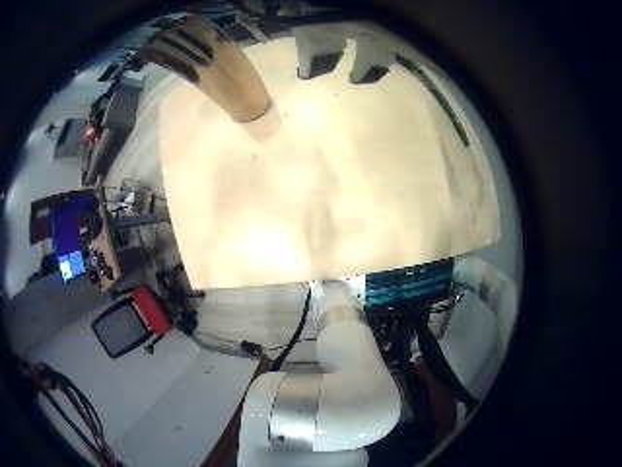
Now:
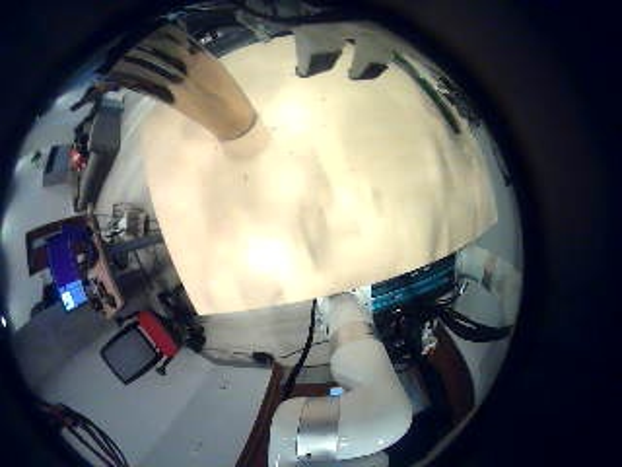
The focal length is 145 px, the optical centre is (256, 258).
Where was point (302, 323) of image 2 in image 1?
[293, 317]
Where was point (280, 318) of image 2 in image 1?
[274, 309]
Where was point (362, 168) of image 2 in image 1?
[368, 163]
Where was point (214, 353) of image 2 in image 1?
[204, 338]
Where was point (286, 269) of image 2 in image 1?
[284, 251]
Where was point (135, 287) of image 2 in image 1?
[134, 263]
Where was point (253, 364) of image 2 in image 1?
[240, 353]
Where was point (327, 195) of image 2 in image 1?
[332, 184]
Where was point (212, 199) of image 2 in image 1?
[222, 176]
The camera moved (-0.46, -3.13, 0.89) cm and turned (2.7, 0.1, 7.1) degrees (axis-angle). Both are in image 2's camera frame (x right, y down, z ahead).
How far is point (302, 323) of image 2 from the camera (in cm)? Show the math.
Match in image 1: (293, 317)
Lens distortion: small
Corrected for the turn = (293, 317) rotated by (-2.7, -0.1, -7.1) degrees = (301, 320)
Parallax in y = 320 - 323 = -3 px, too small to triangulate
Depth ~ 118.5 cm
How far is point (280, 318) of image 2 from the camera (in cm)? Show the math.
Match in image 1: (274, 309)
Lens distortion: small
Corrected for the turn = (274, 309) rotated by (-2.7, -0.1, -7.1) degrees = (281, 314)
Parallax in y = 314 - 318 = -4 px, too small to triangulate
Depth ~ 122.7 cm
